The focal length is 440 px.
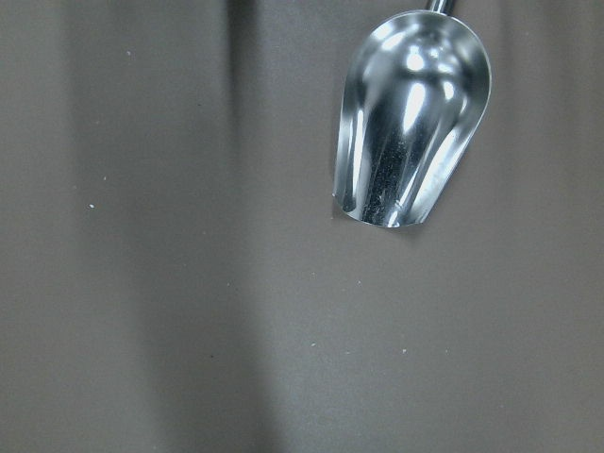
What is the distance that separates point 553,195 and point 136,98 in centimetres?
32.3

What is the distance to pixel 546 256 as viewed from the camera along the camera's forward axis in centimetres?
33.3

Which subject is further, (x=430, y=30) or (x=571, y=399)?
(x=571, y=399)

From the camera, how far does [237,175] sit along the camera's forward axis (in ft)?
1.083

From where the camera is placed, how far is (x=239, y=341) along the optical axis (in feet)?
1.107

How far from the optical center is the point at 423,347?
33.8 cm

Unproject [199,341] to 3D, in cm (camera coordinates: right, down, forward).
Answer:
(-8.0, 9.0, 33.7)

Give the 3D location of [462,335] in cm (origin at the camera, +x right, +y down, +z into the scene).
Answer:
(12.3, 8.5, 33.7)

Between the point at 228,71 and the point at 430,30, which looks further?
the point at 228,71

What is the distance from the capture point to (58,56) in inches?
12.79

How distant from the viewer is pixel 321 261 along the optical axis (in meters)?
0.334

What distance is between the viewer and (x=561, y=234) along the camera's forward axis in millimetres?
332

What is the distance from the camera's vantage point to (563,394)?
1.115 feet

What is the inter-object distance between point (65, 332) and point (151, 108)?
7.28 inches

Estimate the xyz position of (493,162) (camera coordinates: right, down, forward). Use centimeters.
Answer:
(14.3, -4.7, 32.9)

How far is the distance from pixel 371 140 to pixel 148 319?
215 mm

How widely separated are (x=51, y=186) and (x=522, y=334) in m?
0.378

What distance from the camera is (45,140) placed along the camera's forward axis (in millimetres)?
328

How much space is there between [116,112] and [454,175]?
0.258 metres

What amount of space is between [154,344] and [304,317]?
0.118 m

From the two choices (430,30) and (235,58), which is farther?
(235,58)
